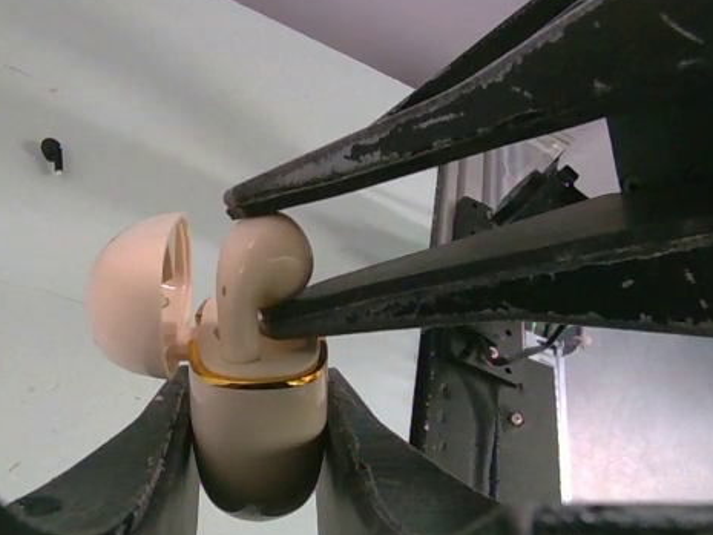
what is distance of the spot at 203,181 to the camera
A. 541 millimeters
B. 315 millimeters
A
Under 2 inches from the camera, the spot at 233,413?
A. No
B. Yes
A
